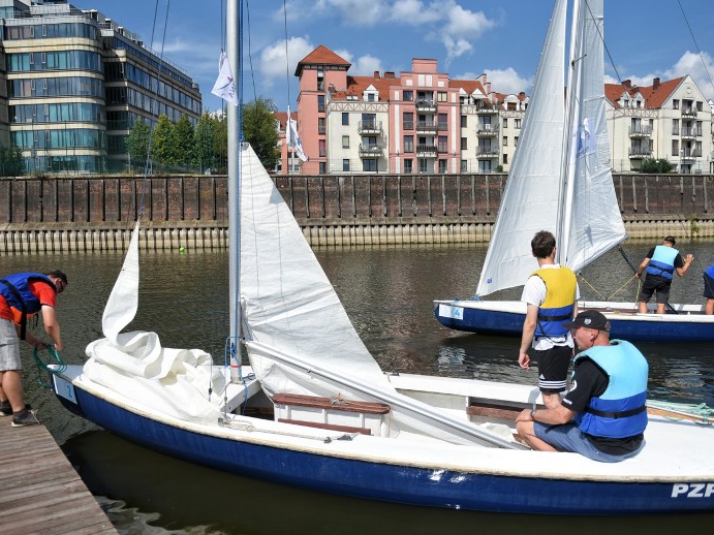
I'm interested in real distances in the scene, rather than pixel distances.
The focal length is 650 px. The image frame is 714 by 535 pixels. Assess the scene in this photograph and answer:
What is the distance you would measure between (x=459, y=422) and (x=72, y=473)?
4.54 meters

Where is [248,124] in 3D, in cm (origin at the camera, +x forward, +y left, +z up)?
(7563, 1246, 1646)

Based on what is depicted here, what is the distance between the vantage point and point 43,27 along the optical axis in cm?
7615

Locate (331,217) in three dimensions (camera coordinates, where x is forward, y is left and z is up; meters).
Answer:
(56.73, 2.23, 4.34)

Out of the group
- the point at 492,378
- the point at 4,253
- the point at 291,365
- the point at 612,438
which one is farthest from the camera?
the point at 4,253

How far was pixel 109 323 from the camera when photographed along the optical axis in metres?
8.97

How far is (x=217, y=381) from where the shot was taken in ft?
31.0

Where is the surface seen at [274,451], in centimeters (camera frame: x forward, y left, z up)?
(778, 98, -220)

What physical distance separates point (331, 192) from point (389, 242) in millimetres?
6778

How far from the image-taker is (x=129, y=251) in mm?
9175

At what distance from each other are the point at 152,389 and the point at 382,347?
344 inches

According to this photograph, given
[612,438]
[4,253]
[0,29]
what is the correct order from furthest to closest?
1. [0,29]
2. [4,253]
3. [612,438]

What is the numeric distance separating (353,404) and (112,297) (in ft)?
11.7

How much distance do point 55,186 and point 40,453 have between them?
169ft

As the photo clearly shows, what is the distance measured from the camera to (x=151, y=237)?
53.1m

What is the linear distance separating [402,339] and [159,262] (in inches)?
1074

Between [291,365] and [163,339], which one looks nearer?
[291,365]

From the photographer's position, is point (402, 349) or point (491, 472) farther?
point (402, 349)

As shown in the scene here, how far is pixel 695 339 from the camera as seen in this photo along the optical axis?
1584cm

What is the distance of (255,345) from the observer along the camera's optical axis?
892cm

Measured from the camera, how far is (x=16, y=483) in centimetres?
731

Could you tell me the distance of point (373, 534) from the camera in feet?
24.1

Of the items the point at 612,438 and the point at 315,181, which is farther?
the point at 315,181
